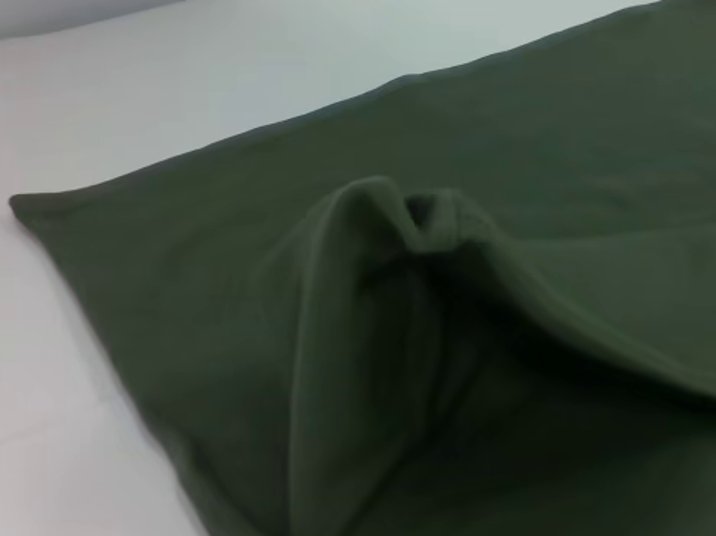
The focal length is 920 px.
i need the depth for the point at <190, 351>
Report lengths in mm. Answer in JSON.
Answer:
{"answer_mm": 351}
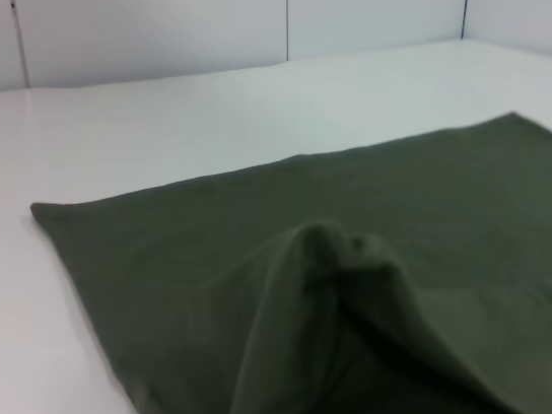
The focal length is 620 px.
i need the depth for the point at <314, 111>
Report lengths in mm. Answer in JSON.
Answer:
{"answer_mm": 748}
